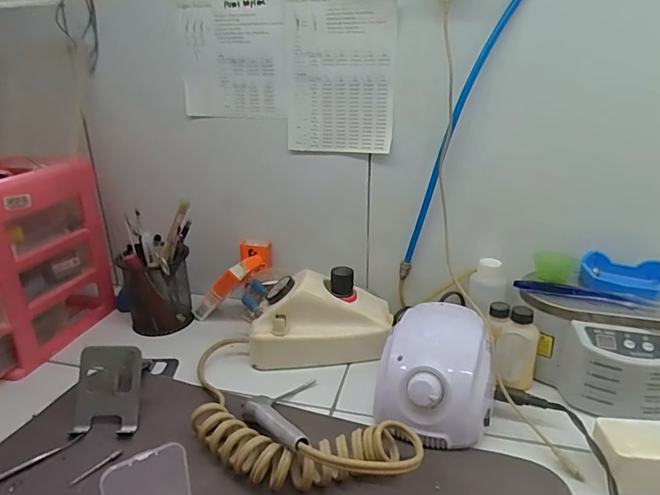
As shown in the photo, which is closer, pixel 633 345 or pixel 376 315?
pixel 633 345

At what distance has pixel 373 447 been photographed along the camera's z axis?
1.224 ft

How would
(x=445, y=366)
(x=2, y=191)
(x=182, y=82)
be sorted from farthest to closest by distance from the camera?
1. (x=182, y=82)
2. (x=2, y=191)
3. (x=445, y=366)

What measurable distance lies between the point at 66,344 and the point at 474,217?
1.719ft

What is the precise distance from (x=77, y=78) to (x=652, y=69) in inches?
25.94

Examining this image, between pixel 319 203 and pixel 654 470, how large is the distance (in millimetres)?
485

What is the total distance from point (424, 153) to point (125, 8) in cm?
39.9

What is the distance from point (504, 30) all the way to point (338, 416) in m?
0.43

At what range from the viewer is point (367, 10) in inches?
19.27

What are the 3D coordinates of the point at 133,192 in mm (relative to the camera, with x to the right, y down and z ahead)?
(-266, -75, 619)

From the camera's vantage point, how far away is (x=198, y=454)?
39.4cm

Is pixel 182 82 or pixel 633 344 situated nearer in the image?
pixel 633 344

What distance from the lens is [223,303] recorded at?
25.17 inches

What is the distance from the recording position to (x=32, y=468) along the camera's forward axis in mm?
390

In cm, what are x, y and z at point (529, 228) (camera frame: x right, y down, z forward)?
(23.3, -2.3, 53.2)

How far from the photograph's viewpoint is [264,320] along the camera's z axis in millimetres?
531

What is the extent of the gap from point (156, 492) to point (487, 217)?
0.43 meters

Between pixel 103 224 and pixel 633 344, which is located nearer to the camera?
pixel 633 344

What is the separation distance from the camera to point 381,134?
540 millimetres

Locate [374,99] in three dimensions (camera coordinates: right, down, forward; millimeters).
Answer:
(51, -171, 527)

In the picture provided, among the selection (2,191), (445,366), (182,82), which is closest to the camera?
(445,366)

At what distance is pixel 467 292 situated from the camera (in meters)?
0.56

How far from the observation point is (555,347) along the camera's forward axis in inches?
18.34
